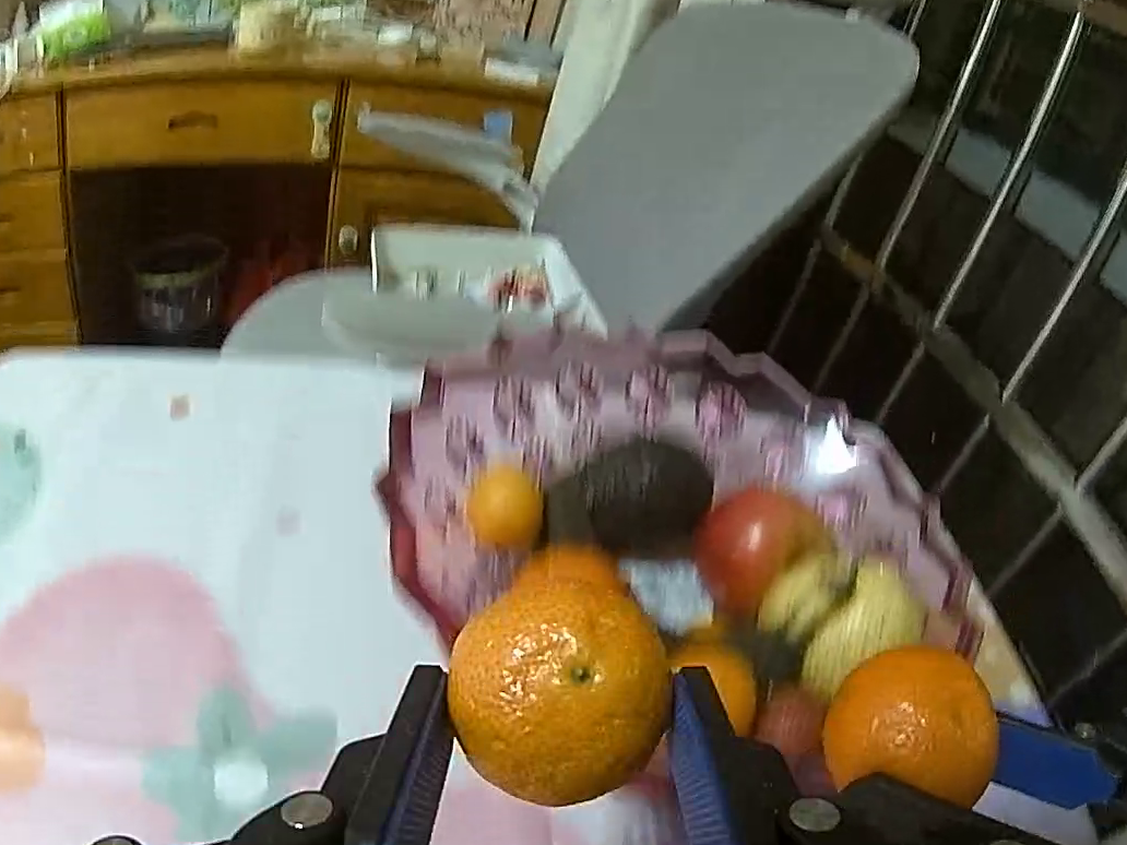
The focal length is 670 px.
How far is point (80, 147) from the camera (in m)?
0.782
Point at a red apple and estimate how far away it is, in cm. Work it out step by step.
Position in the image: (757, 532)
Endpoints: (707, 585), (797, 499)
Size in pixels = √((797 − 707)² + (585 − 499)²) = 124 px
Physical size ≈ 5.7 cm
Depth = focal length × physical size / size in pixels = 670 × 5.7 / 124 = 30.8 cm
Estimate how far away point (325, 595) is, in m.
0.281
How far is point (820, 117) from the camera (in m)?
0.436
